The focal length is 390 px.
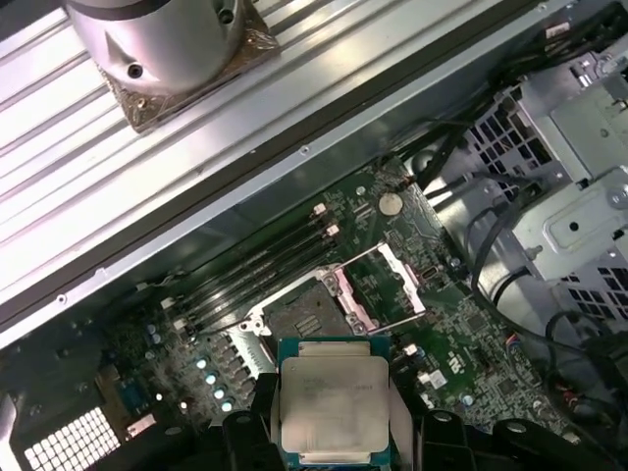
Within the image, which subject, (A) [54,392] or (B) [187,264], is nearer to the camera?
(A) [54,392]

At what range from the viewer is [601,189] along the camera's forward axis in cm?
25.1

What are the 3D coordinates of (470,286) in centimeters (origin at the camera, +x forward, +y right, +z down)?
(32.5, 13.3, 3.9)

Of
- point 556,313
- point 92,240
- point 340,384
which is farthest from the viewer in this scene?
point 92,240

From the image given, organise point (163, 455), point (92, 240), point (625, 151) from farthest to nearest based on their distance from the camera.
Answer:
1. point (92, 240)
2. point (625, 151)
3. point (163, 455)

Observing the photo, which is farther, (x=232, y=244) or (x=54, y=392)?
(x=232, y=244)

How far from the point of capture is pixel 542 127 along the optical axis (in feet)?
0.845

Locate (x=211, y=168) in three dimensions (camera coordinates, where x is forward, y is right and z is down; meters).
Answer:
(0.369, -0.095, -0.068)

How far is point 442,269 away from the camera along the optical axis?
1.079 ft

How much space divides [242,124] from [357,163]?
0.121m

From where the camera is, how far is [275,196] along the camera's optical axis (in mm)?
270

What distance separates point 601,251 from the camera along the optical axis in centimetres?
24.9

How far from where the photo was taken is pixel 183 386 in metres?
0.328

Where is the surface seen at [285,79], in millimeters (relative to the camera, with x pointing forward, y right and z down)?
(371, -25, -153)

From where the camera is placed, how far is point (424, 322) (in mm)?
328

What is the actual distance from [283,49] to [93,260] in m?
0.279

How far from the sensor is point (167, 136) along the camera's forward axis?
0.370 m

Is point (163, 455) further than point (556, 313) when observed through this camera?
No

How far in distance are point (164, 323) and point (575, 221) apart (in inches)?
12.58

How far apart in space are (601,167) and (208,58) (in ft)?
1.033

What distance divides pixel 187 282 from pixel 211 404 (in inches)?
4.14

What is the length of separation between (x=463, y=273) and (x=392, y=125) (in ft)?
0.475

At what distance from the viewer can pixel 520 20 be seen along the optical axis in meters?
0.192
